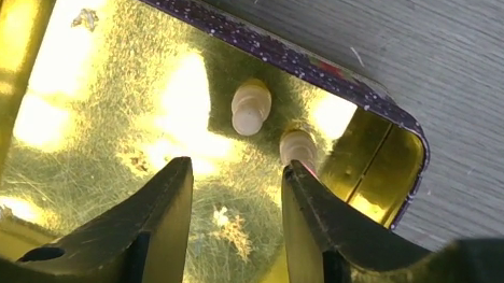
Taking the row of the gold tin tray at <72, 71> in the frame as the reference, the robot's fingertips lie below it.
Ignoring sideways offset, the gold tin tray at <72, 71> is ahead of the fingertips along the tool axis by 2.3 inches.
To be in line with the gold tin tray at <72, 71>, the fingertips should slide 2.8 inches to the left.
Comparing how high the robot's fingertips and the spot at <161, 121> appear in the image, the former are lower.
